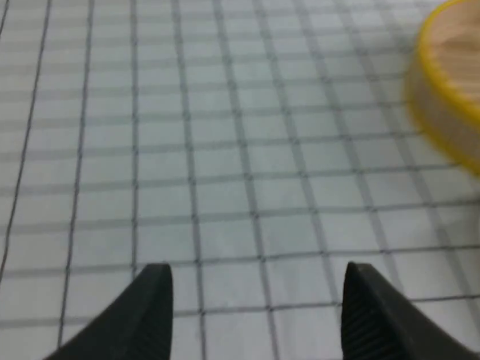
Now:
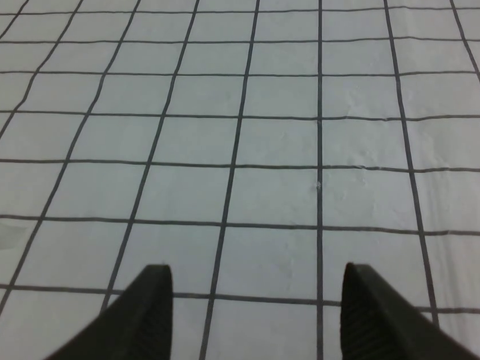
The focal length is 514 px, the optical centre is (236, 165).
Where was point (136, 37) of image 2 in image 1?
[29, 185]
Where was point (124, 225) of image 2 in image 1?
out of view
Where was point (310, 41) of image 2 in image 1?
[183, 180]
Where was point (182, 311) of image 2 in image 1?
out of view
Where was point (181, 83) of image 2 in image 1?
[75, 237]
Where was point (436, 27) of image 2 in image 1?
[283, 159]
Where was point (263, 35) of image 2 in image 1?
[143, 175]
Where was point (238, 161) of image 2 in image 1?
hidden
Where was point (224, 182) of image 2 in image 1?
hidden
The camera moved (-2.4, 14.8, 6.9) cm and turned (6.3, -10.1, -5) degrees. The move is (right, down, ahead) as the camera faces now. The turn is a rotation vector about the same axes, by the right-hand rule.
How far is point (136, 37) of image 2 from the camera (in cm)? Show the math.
In image 1: (29, 185)
Lens distortion: small
With the camera's turn undone = (29, 185) rotated by (-6.3, 10.1, 5) degrees = (124, 226)
Shift in y = 226 - 37 = 189 px
Pixels from centre = 226 - 165 = 61 px
Depth = (focal length * move down - pixels from centre * move ahead) / shift = (514 * 14.8 - 61 * 6.9) / 189 = (7607.2 - 420.9) / 189 = 7186.3 / 189 = 38.0 cm
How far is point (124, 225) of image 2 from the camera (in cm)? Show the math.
In image 1: out of view, so can't triangulate
Depth by eye: about 26.6 cm
